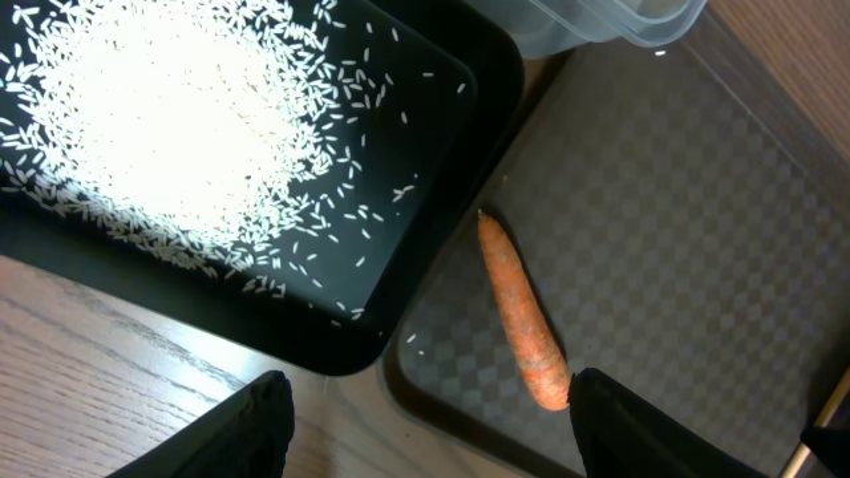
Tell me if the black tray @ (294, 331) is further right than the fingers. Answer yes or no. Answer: no
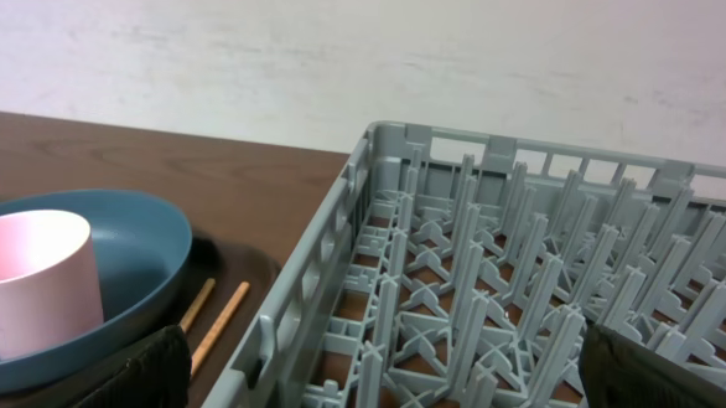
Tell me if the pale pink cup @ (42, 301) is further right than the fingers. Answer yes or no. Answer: no
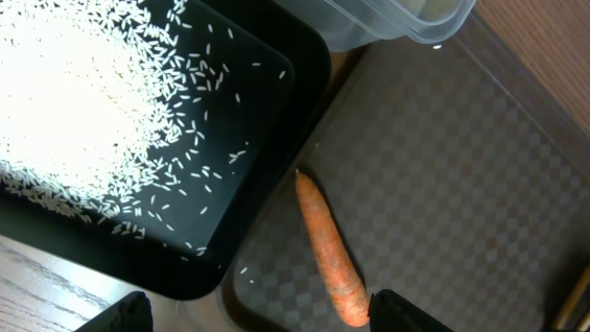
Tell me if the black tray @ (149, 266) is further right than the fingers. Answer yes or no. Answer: no
